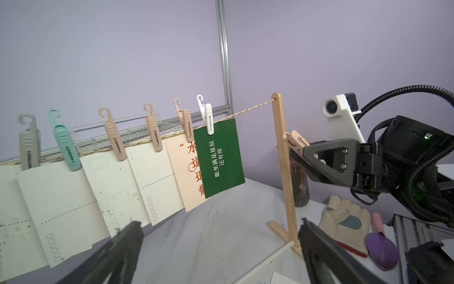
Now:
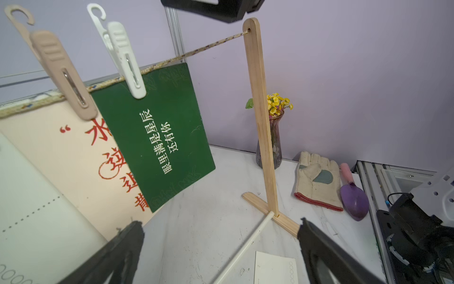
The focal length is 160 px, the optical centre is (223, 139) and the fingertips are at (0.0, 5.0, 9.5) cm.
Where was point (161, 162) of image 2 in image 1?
[214, 170]
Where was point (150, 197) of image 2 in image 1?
[206, 189]
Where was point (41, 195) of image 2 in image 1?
[167, 171]
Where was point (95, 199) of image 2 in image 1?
[184, 180]
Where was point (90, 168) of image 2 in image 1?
[185, 164]
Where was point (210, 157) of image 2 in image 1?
[242, 174]
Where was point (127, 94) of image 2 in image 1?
[205, 132]
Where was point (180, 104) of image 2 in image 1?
[228, 139]
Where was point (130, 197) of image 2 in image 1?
[197, 185]
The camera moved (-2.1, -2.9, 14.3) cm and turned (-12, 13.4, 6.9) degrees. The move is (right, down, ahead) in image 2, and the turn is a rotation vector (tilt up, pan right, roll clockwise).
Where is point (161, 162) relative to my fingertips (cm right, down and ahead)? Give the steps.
In image 1: (214, 170)
Lens distortion: small, but non-square pixels can throw off triangulation
Depth ≈ 19.0 cm
Right of the camera = (x - centre x) · depth / focal length = (161 - 223) · 19.0 / 160 = -7.4 cm
Down from the camera = (y - centre y) · depth / focal length = (162 - 139) · 19.0 / 160 = 2.7 cm
Offset = (right, down, depth) - fingertips = (-7.4, 2.7, 19.0) - (0.0, 5.0, 9.5) = (-7.4, -2.3, 9.5) cm
Is that point where the fingertips would close? no
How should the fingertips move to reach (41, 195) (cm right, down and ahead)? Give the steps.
In image 1: (167, 171)
Lens distortion: small
Without the rotation = (167, 171) rotated by (12, -13.4, -6.9) degrees = (125, 148)
Disparity in x = 125 - 41 = 84 px
Pixels from centre = 125 - 223 = -98 px
Depth = (focal length · move right - pixels from centre · move ahead) / disparity = (160 · (-2.1) - (-98) · 14.3) / 84 = (-336 - (-1401.4)) / 84 = 1065.4 / 84 = 12.7 cm
Right of the camera ≈ -14.5 cm
Down from the camera ≈ 4.2 cm
Offset = (right, down, depth) - fingertips = (-14.5, 4.2, 12.7) - (0.0, 5.0, 9.5) = (-14.5, -0.8, 3.2) cm
Is that point where the fingertips would close? no
